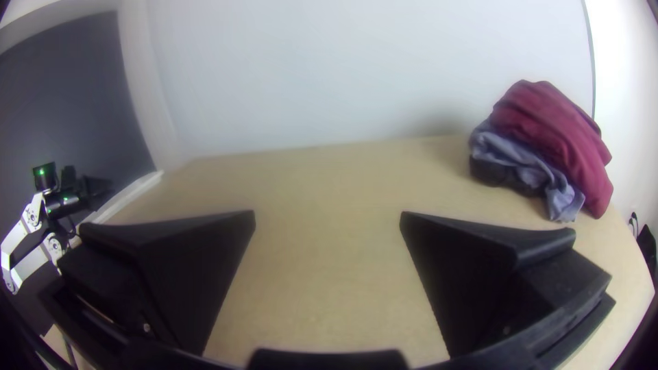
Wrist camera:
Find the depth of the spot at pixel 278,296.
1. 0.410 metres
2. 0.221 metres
2.
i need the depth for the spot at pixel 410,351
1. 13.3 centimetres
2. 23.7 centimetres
1.
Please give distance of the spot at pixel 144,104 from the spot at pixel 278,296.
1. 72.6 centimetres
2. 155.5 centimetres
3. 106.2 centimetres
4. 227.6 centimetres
2.
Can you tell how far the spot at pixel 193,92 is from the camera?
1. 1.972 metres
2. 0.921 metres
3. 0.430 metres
2.
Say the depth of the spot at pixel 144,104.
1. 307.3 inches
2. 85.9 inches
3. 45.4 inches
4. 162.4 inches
3.
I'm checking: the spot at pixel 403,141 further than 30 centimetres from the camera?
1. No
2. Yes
2.
